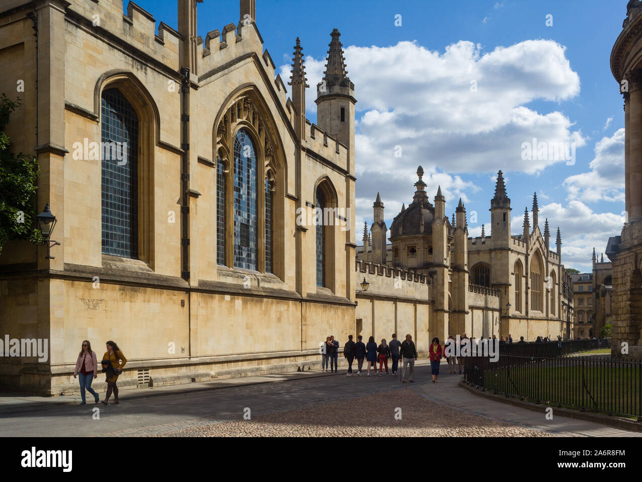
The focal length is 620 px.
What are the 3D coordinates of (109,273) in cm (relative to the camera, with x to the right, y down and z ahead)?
(-550, 84, 1604)

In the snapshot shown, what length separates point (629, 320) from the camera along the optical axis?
28.2 m

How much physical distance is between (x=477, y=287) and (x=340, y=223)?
25.4 metres

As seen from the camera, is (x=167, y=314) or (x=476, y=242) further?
(x=476, y=242)

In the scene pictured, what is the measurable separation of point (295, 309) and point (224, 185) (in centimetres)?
642

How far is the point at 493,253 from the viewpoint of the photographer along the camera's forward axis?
207 feet

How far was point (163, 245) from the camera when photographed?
60.5 ft

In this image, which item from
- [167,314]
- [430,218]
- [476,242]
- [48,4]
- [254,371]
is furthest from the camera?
[476,242]

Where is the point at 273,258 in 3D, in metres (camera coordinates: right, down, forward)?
(-1.96, 0.73, 25.37)

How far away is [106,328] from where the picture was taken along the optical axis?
15.9 meters

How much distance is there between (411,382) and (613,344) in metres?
14.6

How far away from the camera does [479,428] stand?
987cm

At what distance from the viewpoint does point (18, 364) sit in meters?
14.3

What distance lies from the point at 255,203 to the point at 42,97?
10.7 m

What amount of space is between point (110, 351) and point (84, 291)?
118 inches

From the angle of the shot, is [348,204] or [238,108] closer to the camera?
[238,108]

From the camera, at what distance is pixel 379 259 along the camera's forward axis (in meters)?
46.5

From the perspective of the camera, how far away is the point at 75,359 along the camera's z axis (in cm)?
1462

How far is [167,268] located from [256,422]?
910 cm

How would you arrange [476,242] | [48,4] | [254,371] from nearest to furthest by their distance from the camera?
[48,4], [254,371], [476,242]

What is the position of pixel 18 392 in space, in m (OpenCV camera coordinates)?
(-6.98, 3.48, 14.26)

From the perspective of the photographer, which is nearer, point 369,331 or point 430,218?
point 369,331

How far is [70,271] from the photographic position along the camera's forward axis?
48.6ft
